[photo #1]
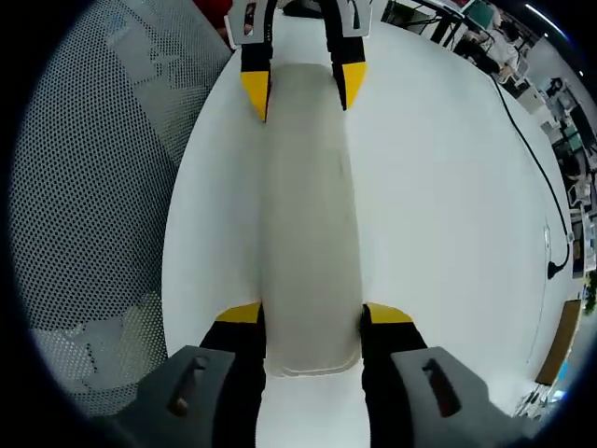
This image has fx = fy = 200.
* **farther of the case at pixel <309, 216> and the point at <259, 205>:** the point at <259, 205>
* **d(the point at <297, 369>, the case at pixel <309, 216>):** 9.0 cm
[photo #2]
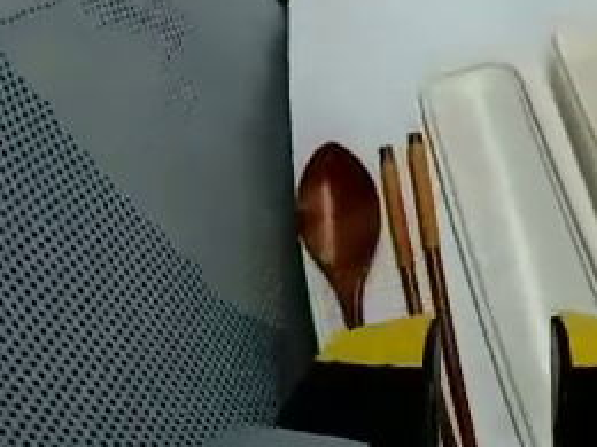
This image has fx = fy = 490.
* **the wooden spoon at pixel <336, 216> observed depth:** 22.3 cm
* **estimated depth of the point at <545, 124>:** 22.0 cm
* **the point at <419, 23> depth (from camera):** 26.7 cm
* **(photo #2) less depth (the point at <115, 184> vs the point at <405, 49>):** the point at <115, 184>
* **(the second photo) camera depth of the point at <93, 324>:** 16.4 cm
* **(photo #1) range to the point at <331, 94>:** 12.8 cm
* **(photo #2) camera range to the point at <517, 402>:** 18.6 cm
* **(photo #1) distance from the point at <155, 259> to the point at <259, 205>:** 11.2 cm
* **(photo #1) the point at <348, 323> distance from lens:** 9.6 cm
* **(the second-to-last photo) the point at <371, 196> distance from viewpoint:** 14.6 cm
